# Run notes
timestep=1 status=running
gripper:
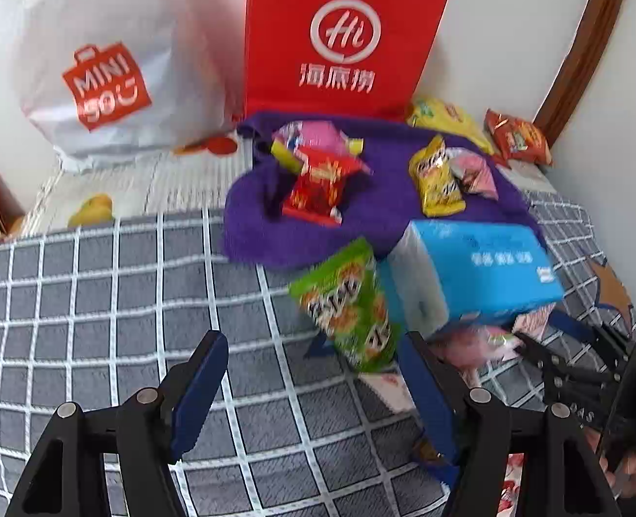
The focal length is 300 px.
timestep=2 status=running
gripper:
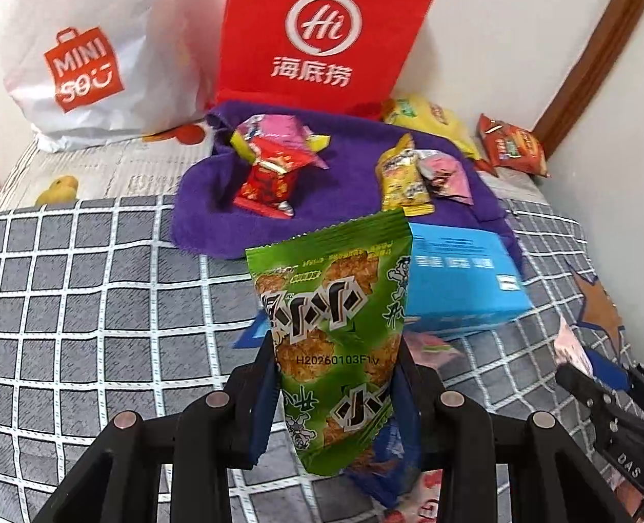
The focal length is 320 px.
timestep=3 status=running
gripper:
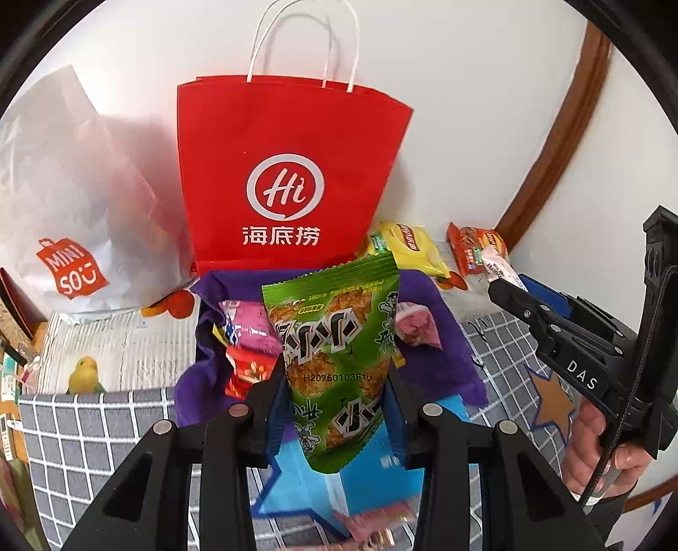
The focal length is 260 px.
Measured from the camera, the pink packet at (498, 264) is 0.160 m away.
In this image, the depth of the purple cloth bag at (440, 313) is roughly 0.362 m.
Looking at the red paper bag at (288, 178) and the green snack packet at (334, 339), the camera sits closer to the green snack packet.
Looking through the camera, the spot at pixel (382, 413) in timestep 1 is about 0.186 m away.
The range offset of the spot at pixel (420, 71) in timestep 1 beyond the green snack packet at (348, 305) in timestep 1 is 0.130 m.
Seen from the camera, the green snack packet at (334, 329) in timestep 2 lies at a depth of 0.090 m.
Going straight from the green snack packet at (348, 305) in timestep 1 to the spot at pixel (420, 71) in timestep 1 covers 0.326 m.
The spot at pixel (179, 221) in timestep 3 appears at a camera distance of 0.302 m.
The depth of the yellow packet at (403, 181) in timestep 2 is 0.318 m.
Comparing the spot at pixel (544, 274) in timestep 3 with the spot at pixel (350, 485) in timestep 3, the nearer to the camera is the spot at pixel (350, 485) in timestep 3.
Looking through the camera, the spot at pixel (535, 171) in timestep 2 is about 0.543 m away.
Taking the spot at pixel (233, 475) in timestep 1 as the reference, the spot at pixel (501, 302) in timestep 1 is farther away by 0.049 m.
